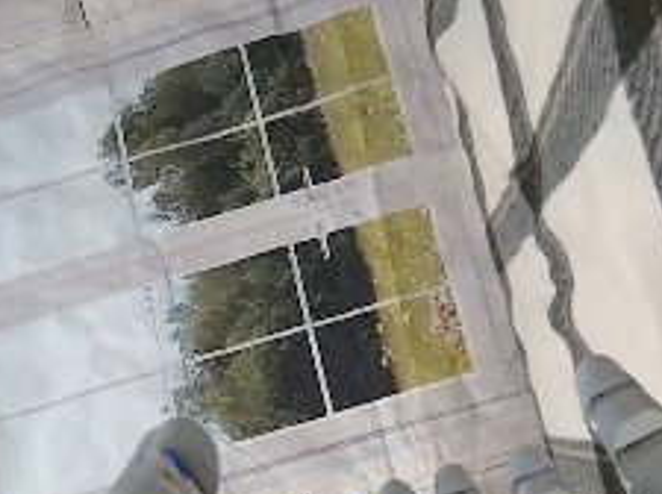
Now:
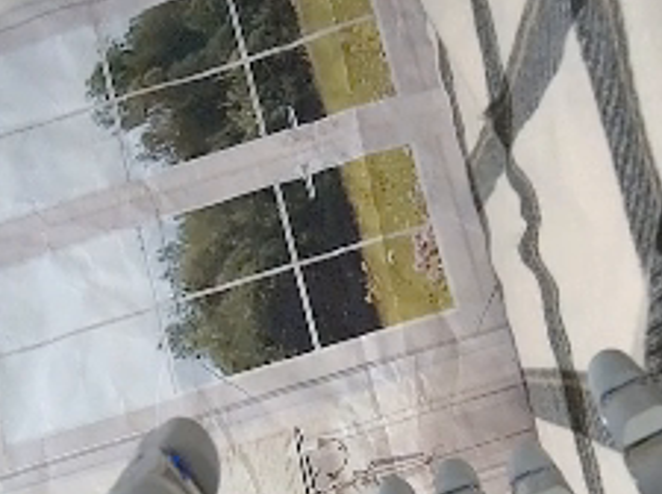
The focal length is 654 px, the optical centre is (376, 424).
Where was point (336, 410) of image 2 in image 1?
[350, 478]
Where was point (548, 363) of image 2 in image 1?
[579, 434]
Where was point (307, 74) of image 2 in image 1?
[322, 135]
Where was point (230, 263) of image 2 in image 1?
[241, 324]
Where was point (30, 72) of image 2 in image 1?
[43, 132]
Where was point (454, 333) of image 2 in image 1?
[474, 398]
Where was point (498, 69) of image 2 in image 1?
[526, 128]
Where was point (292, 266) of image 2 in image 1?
[305, 327]
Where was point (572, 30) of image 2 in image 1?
[619, 87]
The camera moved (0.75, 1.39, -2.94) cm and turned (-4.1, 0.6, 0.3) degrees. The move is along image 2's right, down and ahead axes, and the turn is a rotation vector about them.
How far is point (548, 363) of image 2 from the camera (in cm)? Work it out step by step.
Match in image 1: (579, 434)
Lens distortion: small
With the camera's turn undone = (579, 434) rotated by (4.1, -0.6, -0.3) degrees = (572, 386)
Disparity in x = 572 - 548 = 24 px
Pixels from centre = 572 - 376 = 196 px
Depth = (focal length · move right - pixels from centre · move ahead) / disparity = (654 · 0.75 - 196 · (-2.94)) / 24 = (490.5 - (-576.24)) / 24 = 1066.74 / 24 = 44.4 cm
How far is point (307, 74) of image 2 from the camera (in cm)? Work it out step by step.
Match in image 1: (322, 135)
Lens distortion: small, but non-square pixels can throw off triangulation
Estimated depth ≈ 60.7 cm
